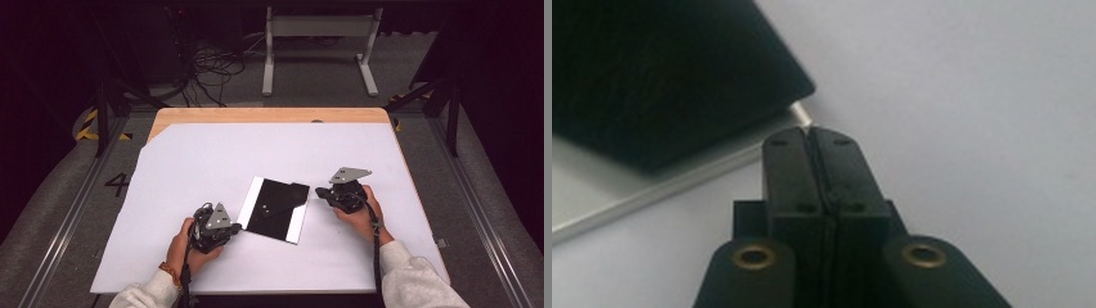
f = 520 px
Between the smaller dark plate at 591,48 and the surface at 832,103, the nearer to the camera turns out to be the smaller dark plate at 591,48.
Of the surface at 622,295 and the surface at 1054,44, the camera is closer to the surface at 622,295.
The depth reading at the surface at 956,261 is 69 millimeters.
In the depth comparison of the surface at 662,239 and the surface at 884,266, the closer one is the surface at 884,266.
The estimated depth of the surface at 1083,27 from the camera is 174 millimeters.
